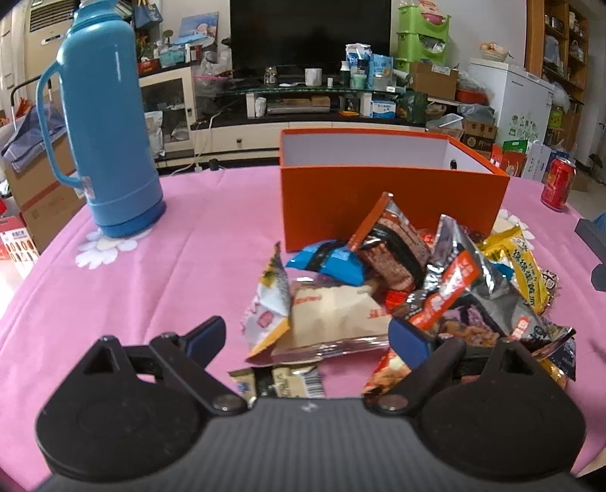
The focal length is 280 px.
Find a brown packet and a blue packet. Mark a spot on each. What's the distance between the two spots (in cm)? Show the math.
Brown packet: at (394, 246), depth: about 23.4 cm
Blue packet: at (333, 261), depth: about 24.6 cm
Gap in the image plane: about 5.3 cm
Depth gap = 24.6 - 23.4 = 1.2 cm
Straight-line distance = sqrt(gap in the image plane^2 + depth gap^2) = sqrt(5.3^2 + 1.2^2) = 5.4 cm
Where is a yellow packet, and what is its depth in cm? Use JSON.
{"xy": [519, 261], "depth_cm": 21.9}
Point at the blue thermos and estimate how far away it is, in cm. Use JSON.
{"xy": [102, 125], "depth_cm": 26.3}
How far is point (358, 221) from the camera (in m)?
0.304
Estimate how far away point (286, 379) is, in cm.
19.5
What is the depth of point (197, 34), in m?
1.456
